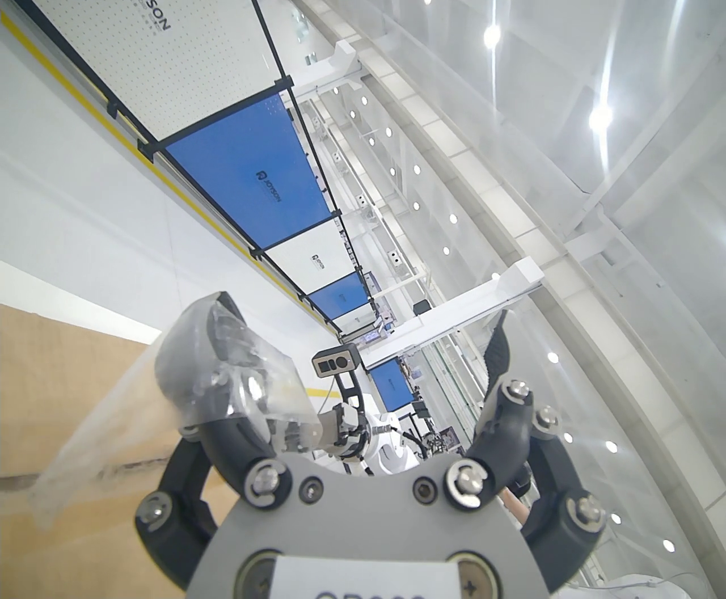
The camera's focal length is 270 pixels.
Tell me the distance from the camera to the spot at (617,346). 6.55 m
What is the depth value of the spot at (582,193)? 6.83 m
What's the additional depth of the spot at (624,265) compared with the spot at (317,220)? 3.53 m
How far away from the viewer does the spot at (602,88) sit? 5.31 m
